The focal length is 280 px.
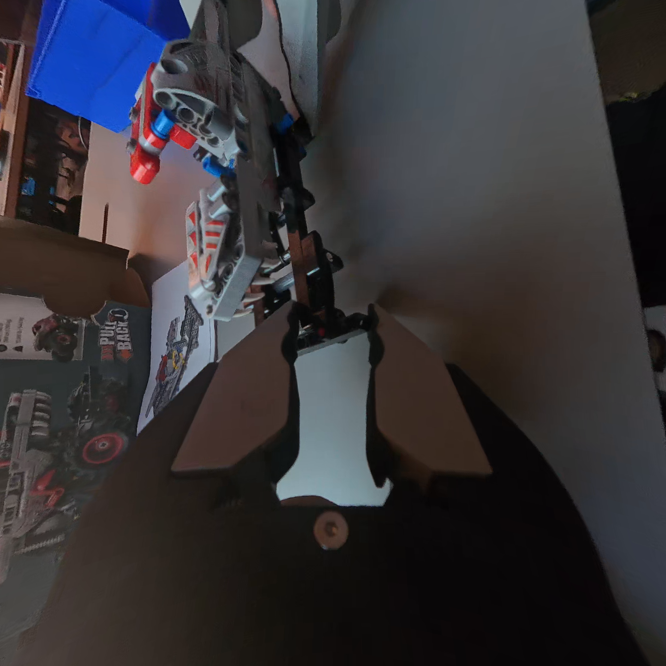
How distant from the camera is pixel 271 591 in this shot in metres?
0.04

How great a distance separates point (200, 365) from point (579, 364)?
25.3 centimetres

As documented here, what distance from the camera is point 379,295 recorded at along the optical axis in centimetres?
15.4

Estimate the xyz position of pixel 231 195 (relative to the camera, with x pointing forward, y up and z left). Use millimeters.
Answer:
(118, 57, 42)

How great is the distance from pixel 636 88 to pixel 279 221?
101.7 cm

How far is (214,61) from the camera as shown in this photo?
4.65 inches

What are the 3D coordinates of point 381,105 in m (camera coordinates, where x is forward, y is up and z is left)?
(0.163, 0.132, -0.028)

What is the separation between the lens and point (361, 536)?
0.05 metres

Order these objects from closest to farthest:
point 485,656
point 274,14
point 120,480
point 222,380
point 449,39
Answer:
1. point 485,656
2. point 120,480
3. point 222,380
4. point 449,39
5. point 274,14

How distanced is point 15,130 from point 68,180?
0.98m

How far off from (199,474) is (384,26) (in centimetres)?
24.4

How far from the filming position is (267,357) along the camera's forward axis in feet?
0.31

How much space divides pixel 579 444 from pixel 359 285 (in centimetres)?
11.6

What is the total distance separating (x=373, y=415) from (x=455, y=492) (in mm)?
25

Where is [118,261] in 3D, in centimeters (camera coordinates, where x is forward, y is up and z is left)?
(37.7, 9.6, 28.3)

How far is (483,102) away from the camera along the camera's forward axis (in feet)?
0.43

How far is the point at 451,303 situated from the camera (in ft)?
0.43

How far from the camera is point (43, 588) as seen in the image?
8.81 inches

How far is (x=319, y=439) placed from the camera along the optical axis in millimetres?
168

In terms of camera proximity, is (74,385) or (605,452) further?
(74,385)

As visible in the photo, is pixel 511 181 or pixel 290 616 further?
pixel 511 181

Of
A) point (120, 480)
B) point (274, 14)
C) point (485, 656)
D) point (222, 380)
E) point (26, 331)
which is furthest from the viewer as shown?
point (26, 331)

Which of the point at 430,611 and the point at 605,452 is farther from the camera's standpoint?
the point at 605,452
